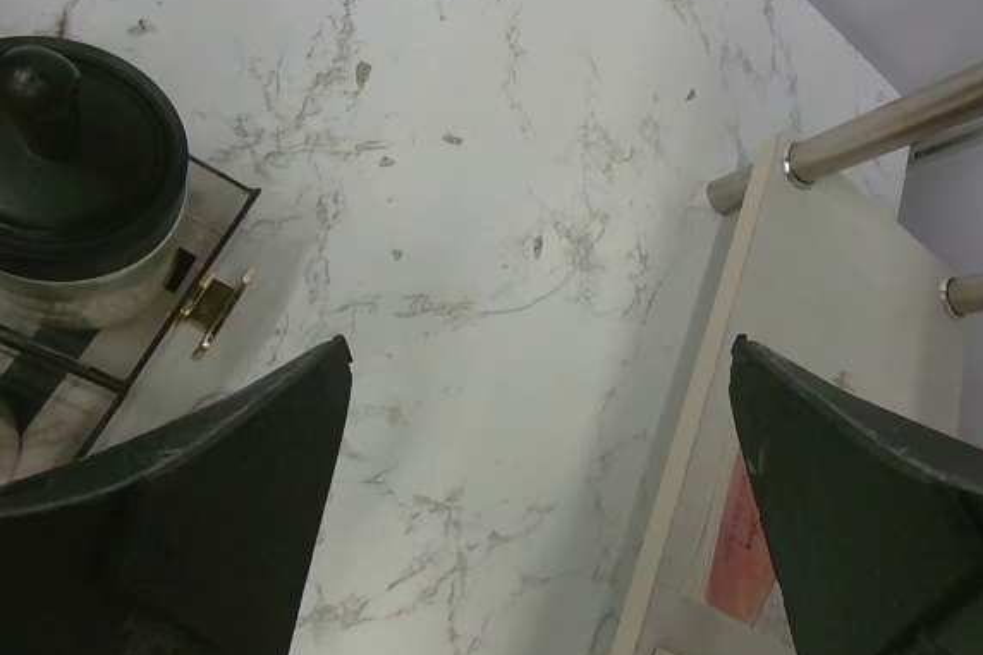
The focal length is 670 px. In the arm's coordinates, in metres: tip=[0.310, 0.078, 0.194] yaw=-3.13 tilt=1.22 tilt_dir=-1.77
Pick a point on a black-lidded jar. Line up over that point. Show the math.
Black-lidded jar: pixel (93, 141)
Where the gripper would land: (340, 417)
Gap right in the image ≈ -0.096 m
Gap up in the image ≈ 0.059 m
Image right, in the arm's axes = (cos(yaw), sin(yaw)) = (cos(-3.13), sin(-3.13)) = (-1.000, -0.012)
Image up, in the arm's axes = (-sin(yaw), cos(yaw)) = (0.012, -1.000)
Move = gap right × image right + gap up × image up = -0.096 × (-1.000, -0.012) + 0.059 × (0.012, -1.000) = (0.097, -0.058) m
Target = tip + move = (0.310, 0.078) + (0.097, -0.058) = (0.407, 0.020) m
Distance to move = √(0.097² + (-0.058)²) = 0.113 m
Lined up already (within 0.02 m)? 0.113 ≥ 0.02, so no
